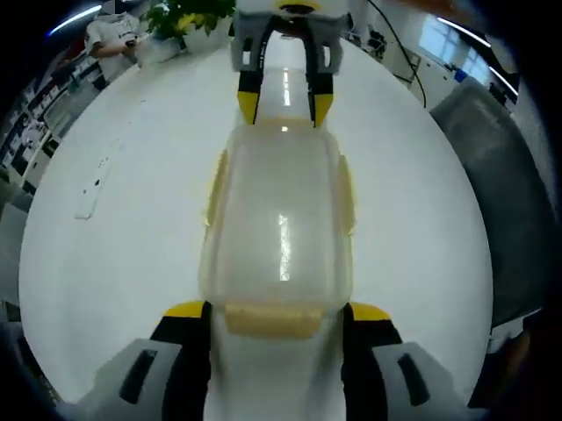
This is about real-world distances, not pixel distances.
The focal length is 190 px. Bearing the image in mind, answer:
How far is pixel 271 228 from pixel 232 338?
8.7cm

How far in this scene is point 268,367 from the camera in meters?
0.10

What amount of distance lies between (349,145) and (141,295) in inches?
10.00

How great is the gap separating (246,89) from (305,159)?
0.09 m

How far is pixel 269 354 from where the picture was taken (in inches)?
4.16

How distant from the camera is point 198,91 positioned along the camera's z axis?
0.24m

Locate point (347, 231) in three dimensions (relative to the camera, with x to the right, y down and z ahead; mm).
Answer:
(53, 11, 136)

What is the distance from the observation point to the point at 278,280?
0.12m

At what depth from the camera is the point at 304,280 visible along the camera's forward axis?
4.64 inches

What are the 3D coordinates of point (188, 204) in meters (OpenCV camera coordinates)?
(-0.080, -0.011, 0.152)

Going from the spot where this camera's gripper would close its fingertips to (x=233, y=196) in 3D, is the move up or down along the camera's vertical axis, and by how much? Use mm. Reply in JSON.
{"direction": "up", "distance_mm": 67}

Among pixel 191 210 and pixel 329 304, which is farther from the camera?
pixel 191 210

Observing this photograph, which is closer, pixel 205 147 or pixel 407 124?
pixel 205 147

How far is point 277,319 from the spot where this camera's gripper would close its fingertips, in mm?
24

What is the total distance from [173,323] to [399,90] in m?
0.52

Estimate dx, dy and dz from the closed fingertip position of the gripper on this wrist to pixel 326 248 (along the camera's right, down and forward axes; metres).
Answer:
(0.037, -0.028, 0.003)

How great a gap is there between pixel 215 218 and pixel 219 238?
17mm

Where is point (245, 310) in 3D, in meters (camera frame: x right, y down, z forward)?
(-0.021, 0.060, 0.107)

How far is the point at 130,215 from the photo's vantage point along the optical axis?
0.486ft

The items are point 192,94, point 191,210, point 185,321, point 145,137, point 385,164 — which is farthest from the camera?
point 192,94

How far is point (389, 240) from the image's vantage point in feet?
0.46

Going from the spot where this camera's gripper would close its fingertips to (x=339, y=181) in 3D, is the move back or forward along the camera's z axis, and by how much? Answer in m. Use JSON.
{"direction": "forward", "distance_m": 0.030}

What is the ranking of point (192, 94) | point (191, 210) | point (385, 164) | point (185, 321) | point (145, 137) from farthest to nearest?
point (192, 94) > point (145, 137) > point (385, 164) > point (191, 210) > point (185, 321)

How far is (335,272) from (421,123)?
31.8 centimetres

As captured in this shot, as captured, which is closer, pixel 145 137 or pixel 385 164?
pixel 385 164

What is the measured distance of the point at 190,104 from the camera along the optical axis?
0.22 m

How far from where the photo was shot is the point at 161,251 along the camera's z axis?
0.442 ft
